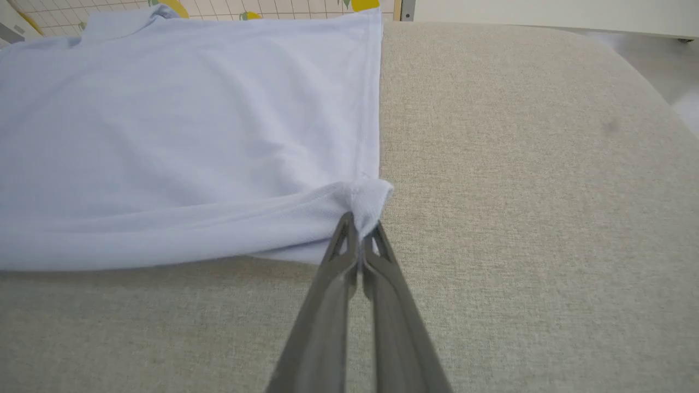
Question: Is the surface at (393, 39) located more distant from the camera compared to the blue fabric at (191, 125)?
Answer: Yep

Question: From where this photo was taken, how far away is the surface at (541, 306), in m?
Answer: 0.151 m

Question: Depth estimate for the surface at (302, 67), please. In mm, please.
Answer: 268 mm

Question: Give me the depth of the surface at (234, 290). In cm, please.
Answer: 15.9 cm

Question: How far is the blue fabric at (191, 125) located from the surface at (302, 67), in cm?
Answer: 11.8 cm

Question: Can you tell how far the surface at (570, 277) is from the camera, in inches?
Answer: 6.3 in

